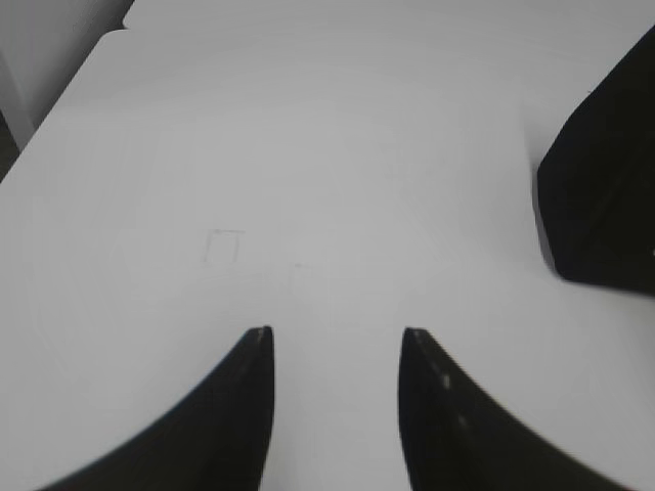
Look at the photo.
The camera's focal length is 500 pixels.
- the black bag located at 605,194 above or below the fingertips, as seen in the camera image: above
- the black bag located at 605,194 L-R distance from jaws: right by 6.6 in
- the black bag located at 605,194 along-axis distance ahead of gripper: 7.9 in
